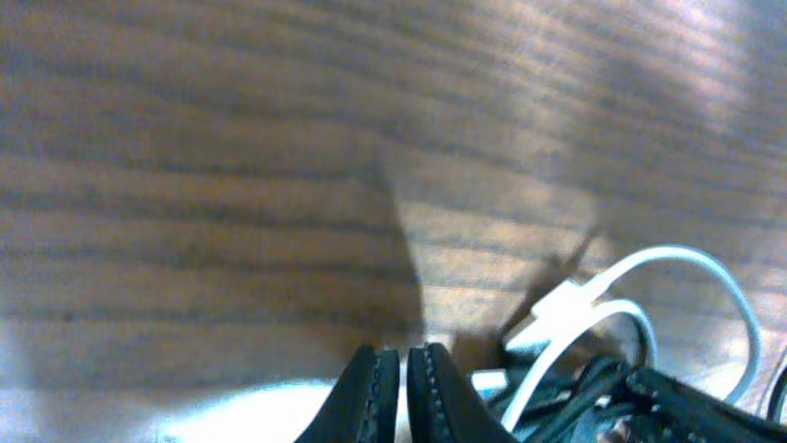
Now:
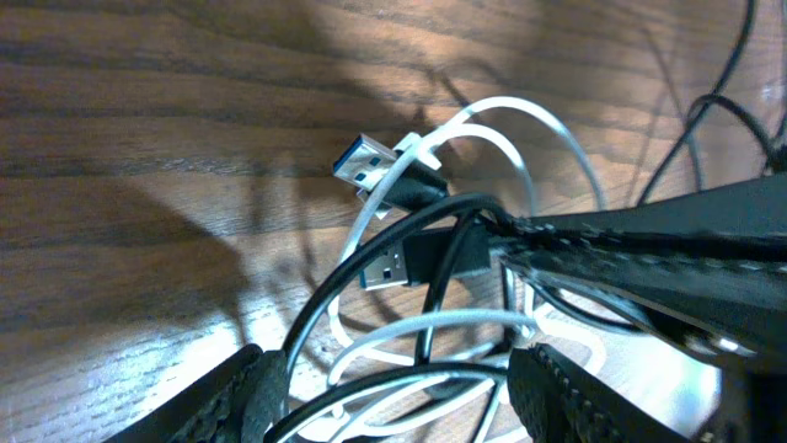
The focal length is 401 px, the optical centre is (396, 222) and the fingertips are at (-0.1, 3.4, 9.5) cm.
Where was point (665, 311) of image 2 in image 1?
out of view
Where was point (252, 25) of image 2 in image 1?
[425, 188]
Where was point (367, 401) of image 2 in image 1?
out of view
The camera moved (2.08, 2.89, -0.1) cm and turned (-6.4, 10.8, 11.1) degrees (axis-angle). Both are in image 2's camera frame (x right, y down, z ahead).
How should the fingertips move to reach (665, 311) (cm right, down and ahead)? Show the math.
In image 1: out of view, so can't triangulate
Depth by eye: about 10.1 cm
Right of the camera = (x - centre x) * depth / focal length = (665 - 396) * 10.1 / 401 = 6.8 cm
Down from the camera = (y - centre y) * depth / focal length = (311 - 222) * 10.1 / 401 = 2.2 cm
Offset = (right, down, depth) - fingertips = (6.8, 2.2, 10.1) - (-0.1, 3.4, 9.5) = (6.9, -1.2, 0.6) cm
Would closing now pinch that exact spot? no
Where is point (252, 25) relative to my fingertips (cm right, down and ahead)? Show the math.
In image 1: (425, 188)
Lens distortion: small
Without the rotation = (425, 188) rotated by (6.4, -10.8, -11.1) degrees = (338, 144)
Parallax in y = 144 - 25 = 119 px
Pixels from centre = 144 - 222 = -78 px
Depth = (focal length * move down - pixels from centre * move ahead) / parallax = (401 * 2.89 - (-78) * (-0.1)) / 119 = (1158.89 - 7.8) / 119 = 1151.09 / 119 = 9.7 cm
Right of the camera = (x - centre x) * depth / focal length = (252 - 396) * 9.7 / 401 = -3.5 cm
Down from the camera = (y - centre y) * depth / focal length = (25 - 222) * 9.7 / 401 = -4.8 cm
Offset = (right, down, depth) - fingertips = (-3.5, -4.8, 9.7) - (-0.1, 3.4, 9.5) = (-3.4, -8.2, 0.2) cm
Would closing now pinch that exact spot? no
